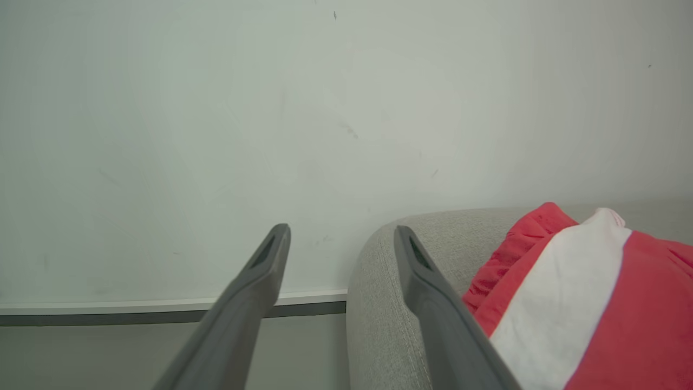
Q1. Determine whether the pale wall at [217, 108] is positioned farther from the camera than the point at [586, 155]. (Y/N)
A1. N.

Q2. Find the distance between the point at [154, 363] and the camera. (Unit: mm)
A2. 517mm or so.

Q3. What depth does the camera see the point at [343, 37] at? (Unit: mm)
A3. It's 376mm away.

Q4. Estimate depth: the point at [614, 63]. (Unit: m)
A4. It's 0.407m away.

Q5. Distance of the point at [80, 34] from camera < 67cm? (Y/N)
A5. Y.

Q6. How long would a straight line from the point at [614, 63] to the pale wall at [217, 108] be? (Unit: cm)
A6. Looks like 65.4cm.

